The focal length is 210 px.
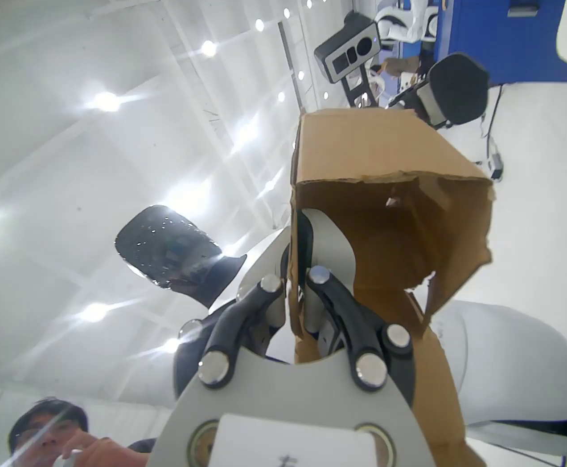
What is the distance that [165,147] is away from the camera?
3582mm

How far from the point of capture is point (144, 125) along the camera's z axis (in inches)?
130.37

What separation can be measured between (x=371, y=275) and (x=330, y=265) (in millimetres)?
82

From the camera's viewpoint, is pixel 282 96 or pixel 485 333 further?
pixel 282 96

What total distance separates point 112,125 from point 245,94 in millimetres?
2647

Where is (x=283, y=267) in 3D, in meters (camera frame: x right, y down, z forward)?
(0.002, 0.016, 0.102)

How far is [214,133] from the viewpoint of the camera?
4126 millimetres

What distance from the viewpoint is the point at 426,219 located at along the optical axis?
0.443 ft

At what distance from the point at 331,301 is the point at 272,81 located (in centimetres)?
602.3

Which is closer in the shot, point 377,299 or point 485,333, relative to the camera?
point 377,299

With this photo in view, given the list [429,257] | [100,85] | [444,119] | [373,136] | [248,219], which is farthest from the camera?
[248,219]

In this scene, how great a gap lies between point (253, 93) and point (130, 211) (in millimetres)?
3486

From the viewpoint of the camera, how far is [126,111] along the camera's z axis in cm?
310.7

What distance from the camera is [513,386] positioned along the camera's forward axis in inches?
10.85

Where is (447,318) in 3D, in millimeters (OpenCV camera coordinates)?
(274, 141, 344)

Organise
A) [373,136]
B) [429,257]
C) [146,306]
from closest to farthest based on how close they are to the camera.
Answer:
[373,136], [429,257], [146,306]

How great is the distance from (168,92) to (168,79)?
0.723ft

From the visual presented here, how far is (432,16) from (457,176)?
83.72 inches

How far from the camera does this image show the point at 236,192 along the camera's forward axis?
4729 millimetres

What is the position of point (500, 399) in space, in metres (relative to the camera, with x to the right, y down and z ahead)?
(0.309, 0.238, 0.275)

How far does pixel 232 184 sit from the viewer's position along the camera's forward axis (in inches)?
182.47

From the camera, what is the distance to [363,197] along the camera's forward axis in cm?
17.4

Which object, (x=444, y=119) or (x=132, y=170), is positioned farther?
(x=132, y=170)
